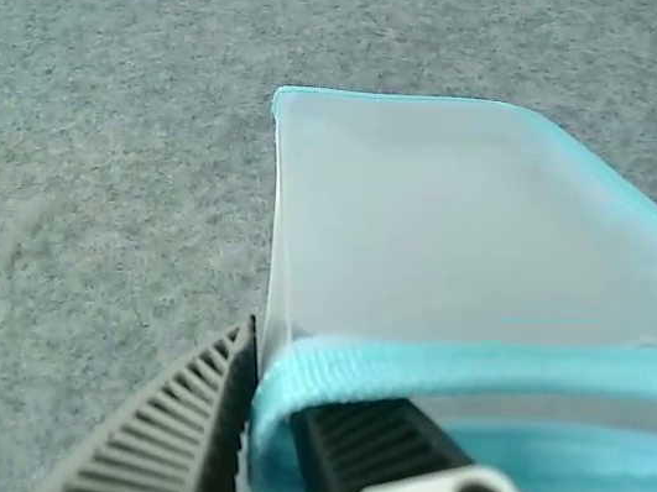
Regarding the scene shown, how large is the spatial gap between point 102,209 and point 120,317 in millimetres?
59

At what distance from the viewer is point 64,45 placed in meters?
0.324

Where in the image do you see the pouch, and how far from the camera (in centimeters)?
[448,230], 22.9 centimeters

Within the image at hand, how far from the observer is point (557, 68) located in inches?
12.35

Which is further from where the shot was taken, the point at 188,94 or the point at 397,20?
the point at 397,20

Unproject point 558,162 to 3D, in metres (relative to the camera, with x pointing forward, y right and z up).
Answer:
(0.255, 0.104, 0.038)

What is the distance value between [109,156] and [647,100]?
11.04 inches

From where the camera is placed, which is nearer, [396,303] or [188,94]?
[396,303]

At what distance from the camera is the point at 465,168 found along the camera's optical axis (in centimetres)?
25.0

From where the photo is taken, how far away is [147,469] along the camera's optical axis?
0.083 metres

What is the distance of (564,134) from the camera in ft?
0.928

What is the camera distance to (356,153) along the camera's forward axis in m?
0.253

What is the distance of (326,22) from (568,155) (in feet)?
0.538

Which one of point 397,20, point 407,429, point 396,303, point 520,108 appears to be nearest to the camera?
point 407,429

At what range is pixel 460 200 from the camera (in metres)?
0.238

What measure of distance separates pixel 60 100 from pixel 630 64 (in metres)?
0.314

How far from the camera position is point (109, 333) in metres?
0.221

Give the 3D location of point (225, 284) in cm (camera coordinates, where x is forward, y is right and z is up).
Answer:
(23.3, -4.3, -1.6)
